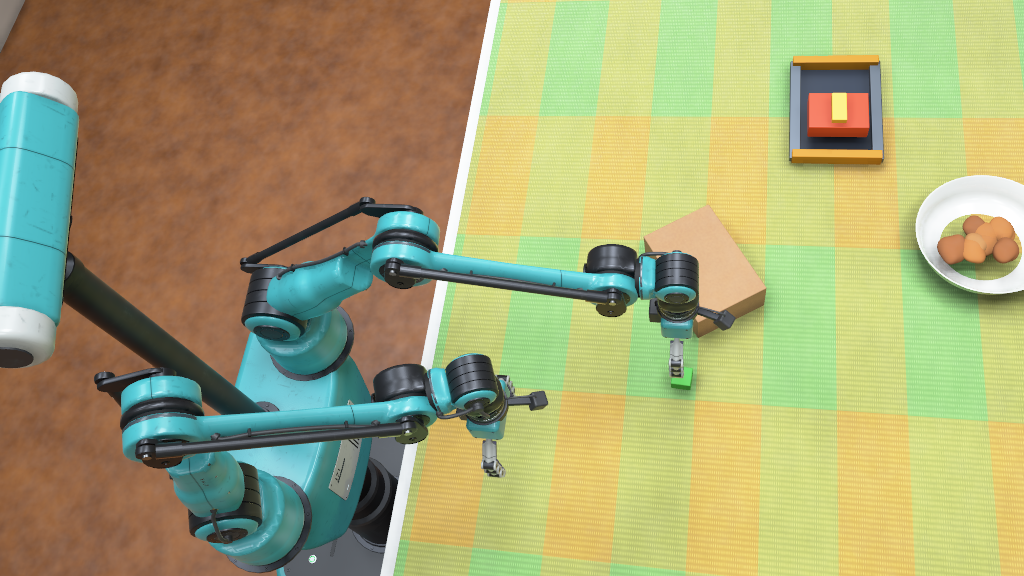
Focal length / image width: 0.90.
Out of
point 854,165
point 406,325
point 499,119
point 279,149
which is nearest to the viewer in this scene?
point 854,165

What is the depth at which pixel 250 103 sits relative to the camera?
11.164ft

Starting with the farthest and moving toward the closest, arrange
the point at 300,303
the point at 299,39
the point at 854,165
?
the point at 299,39, the point at 854,165, the point at 300,303

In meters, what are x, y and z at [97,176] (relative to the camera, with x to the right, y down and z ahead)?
(-1.515, -0.407, 3.377)

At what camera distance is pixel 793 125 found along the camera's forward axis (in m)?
1.995

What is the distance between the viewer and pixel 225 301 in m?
3.033

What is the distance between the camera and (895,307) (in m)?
1.794

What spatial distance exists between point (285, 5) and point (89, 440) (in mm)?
1784

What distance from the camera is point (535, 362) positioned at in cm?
187.7

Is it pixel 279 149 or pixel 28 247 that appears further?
pixel 279 149

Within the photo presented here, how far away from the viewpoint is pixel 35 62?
3.708m

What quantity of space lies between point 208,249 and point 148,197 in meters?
0.358

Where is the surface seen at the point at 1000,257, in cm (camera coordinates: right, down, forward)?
(91.7, -5.7, 173.4)

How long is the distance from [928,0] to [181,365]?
1783mm

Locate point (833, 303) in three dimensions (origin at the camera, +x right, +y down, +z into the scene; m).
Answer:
(0.633, 0.031, 1.820)

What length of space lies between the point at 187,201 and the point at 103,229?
31.6 centimetres

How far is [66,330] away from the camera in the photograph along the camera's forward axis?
3.095 m

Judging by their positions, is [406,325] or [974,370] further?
[406,325]

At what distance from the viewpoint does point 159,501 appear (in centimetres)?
275.7

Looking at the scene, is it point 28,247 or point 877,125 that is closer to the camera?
point 28,247

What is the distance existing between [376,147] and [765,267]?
67.41 inches

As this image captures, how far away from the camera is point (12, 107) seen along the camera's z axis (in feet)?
3.554

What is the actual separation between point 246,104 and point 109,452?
52.41 inches
